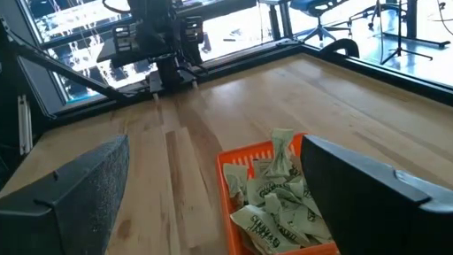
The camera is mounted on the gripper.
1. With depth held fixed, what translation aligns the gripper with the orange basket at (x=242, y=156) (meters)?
0.051 to the right / 0.133 down
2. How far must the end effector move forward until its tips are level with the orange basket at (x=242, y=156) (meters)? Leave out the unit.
0.204
